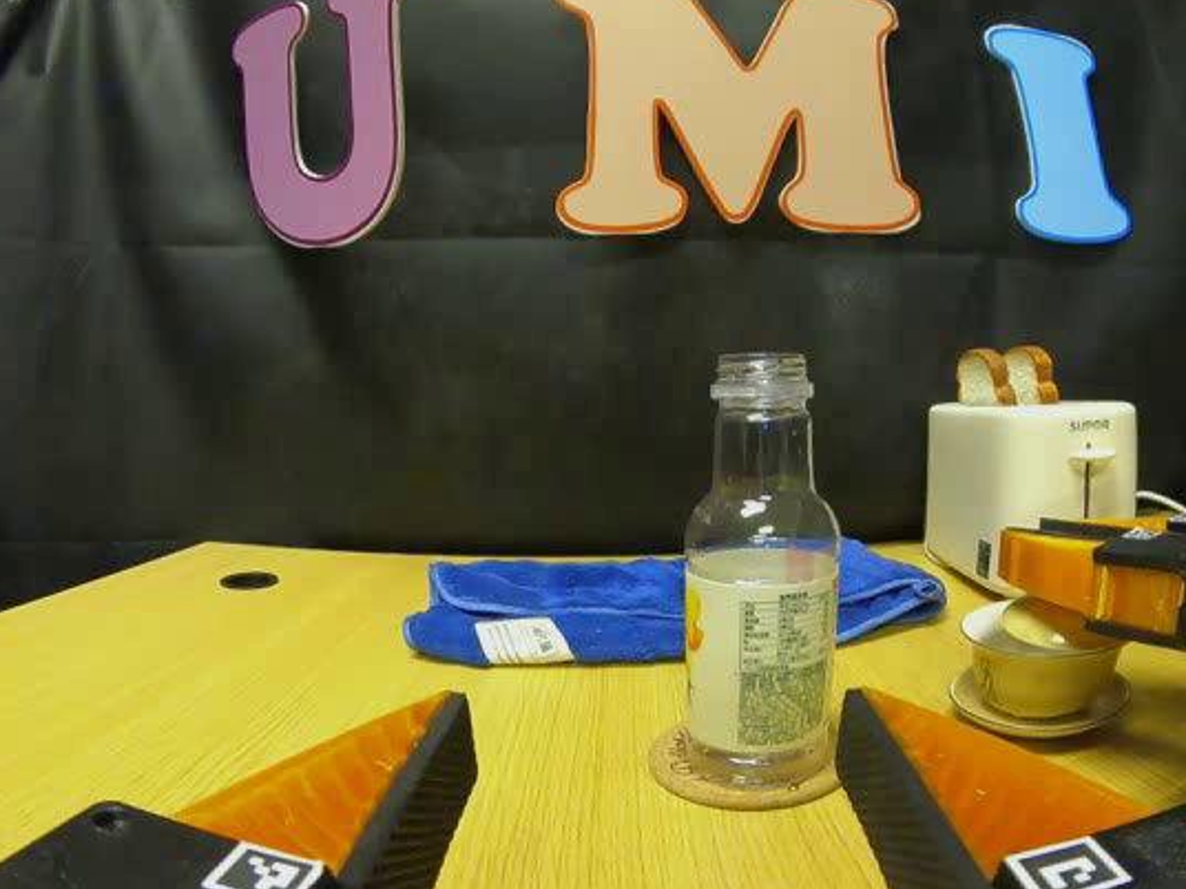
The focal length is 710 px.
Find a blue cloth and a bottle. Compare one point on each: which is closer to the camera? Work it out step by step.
Blue cloth: pixel (611, 600), depth ~ 49.3 cm
Bottle: pixel (757, 534), depth ~ 23.9 cm
Comparison: 23.9 < 49.3
Closer: bottle
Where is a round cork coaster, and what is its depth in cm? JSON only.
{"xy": [669, 761], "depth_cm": 27.8}
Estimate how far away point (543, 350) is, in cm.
64.1
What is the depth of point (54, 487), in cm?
59.6
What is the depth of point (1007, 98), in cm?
63.0
